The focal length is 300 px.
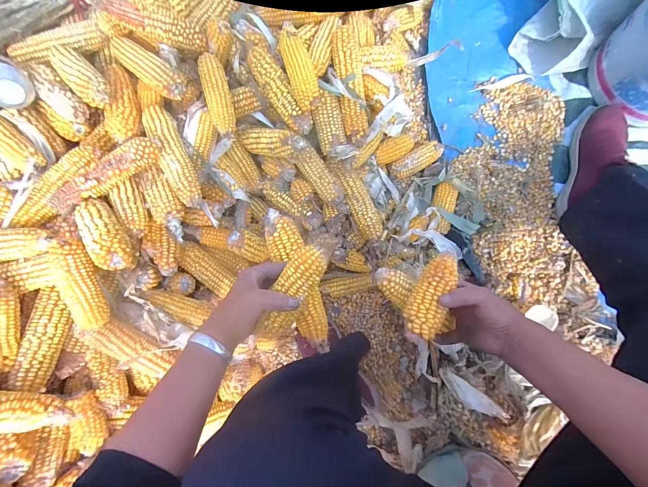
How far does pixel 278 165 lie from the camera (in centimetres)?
57.3

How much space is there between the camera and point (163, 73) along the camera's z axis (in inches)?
18.22

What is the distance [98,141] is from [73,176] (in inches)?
4.38

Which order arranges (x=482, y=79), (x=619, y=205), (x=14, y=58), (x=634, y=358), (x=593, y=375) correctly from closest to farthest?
(x=593, y=375)
(x=634, y=358)
(x=619, y=205)
(x=14, y=58)
(x=482, y=79)

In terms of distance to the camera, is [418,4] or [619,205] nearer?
[619,205]

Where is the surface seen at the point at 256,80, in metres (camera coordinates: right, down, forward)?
(-0.120, -0.293, 0.531)

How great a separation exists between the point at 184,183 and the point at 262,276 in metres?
0.212

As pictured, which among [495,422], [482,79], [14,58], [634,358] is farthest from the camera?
[482,79]

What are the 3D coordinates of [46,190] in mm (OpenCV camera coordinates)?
(-405, -77, 433)

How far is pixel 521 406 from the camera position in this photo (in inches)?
21.82

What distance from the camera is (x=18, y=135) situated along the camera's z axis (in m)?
0.456

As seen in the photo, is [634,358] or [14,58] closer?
[634,358]

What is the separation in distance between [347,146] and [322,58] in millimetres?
161

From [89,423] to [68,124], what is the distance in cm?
46.8

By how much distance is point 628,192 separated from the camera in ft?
1.532

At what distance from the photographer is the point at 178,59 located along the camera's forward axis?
53.9cm

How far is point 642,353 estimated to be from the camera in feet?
1.260

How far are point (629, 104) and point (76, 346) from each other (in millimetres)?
1075

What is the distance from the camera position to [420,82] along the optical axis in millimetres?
691

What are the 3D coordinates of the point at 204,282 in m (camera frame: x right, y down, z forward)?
(-0.224, 0.072, 0.554)

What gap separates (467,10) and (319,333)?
763 mm

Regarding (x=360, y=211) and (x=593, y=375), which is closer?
(x=593, y=375)

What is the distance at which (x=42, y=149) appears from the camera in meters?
0.464
